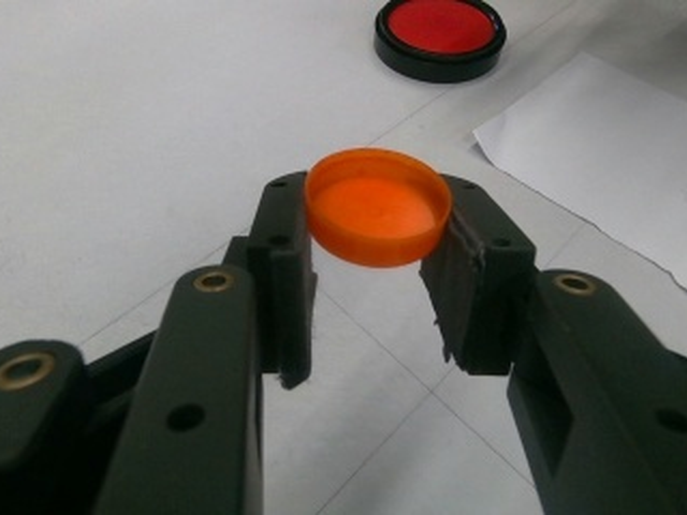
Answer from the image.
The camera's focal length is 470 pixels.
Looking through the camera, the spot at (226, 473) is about 4.7 cm away.
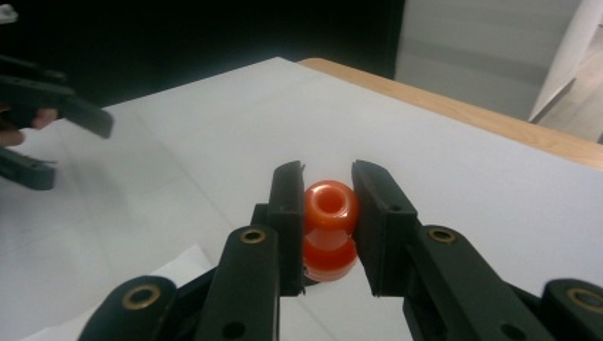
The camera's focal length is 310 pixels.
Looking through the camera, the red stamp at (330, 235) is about 9.1 cm away.
